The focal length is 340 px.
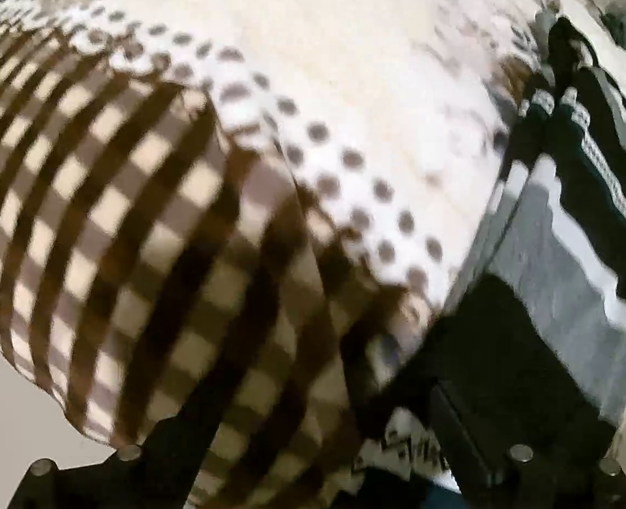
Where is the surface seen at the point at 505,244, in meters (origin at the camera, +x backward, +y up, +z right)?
(-0.147, 0.007, 0.095)

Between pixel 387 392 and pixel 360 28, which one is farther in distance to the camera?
pixel 360 28

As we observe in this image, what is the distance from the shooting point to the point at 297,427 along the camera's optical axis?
0.121m

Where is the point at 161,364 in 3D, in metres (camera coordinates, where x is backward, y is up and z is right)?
(-0.114, -0.040, -0.058)

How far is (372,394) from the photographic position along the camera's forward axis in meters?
0.128

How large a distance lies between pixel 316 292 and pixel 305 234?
2.2cm

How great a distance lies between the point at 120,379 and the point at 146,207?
69mm

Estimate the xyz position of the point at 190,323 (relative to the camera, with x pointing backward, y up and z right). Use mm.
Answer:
(-117, -25, -46)

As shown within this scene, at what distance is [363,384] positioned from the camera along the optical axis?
13.0 centimetres

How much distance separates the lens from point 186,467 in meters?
0.073

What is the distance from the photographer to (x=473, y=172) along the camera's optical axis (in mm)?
170

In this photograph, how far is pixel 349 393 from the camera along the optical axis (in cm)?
12.7

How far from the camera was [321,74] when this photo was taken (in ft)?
0.503

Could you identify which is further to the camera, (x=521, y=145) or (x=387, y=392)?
(x=521, y=145)

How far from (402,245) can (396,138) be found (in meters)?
0.056

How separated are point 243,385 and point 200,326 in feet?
0.090

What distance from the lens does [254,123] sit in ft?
0.417

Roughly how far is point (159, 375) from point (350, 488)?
0.085 metres

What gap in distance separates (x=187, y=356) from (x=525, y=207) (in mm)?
177

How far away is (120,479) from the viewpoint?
2.33 inches
